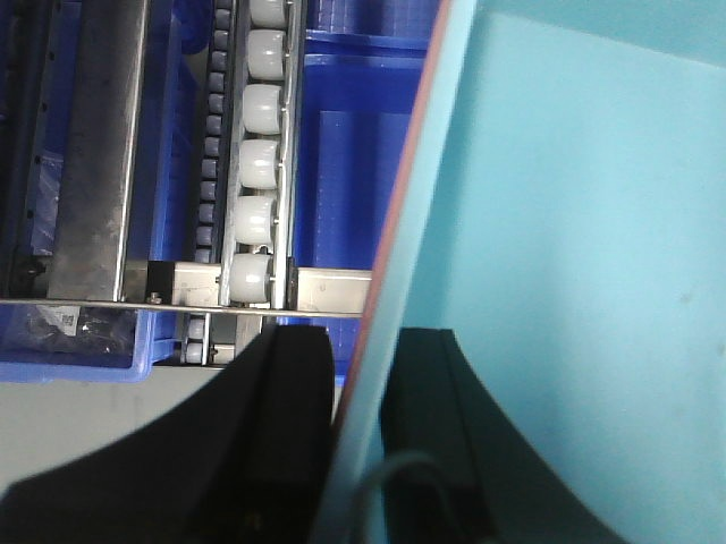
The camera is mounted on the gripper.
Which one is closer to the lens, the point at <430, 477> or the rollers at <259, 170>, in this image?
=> the point at <430, 477>
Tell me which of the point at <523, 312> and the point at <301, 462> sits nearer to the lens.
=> the point at <301, 462>
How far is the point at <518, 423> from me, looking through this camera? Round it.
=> 7 in
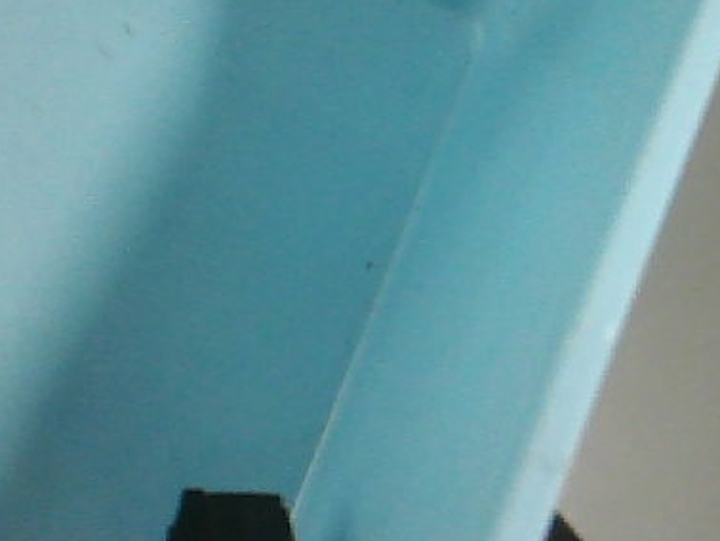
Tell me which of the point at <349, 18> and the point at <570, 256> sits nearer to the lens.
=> the point at <570, 256>
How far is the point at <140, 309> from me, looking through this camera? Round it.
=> 7 in
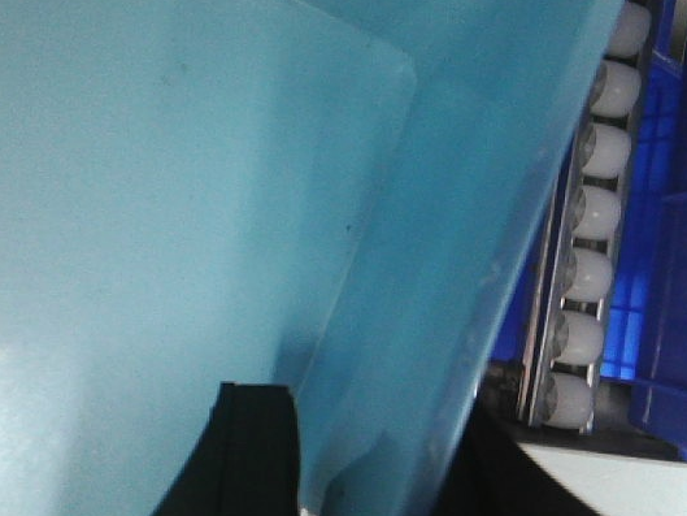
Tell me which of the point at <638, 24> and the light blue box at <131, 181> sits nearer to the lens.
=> the light blue box at <131, 181>
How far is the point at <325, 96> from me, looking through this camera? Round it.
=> 8 in
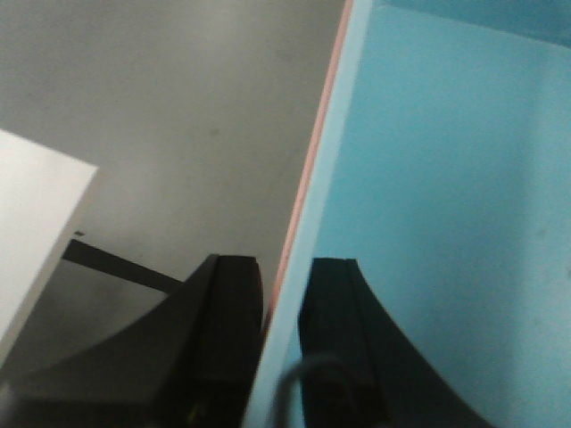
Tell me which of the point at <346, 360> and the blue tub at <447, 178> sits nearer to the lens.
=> the point at <346, 360>
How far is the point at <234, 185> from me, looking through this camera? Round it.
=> 48 in
